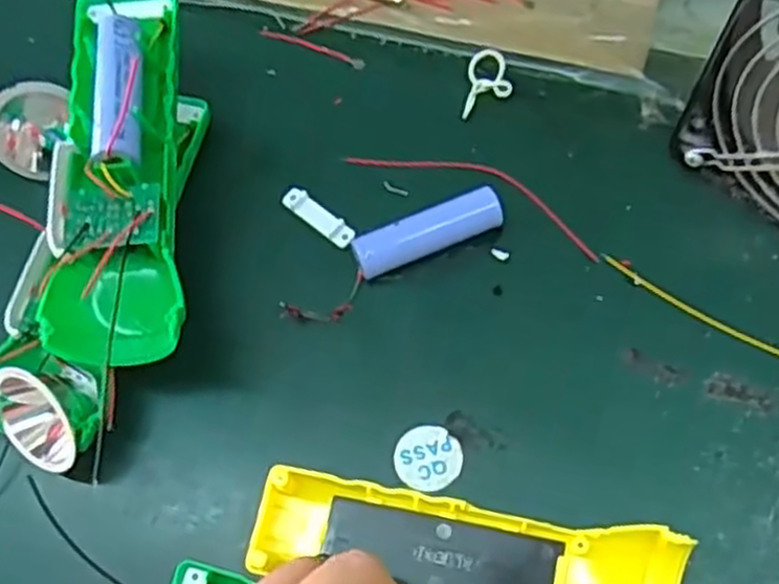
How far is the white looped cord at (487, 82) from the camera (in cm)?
38.8
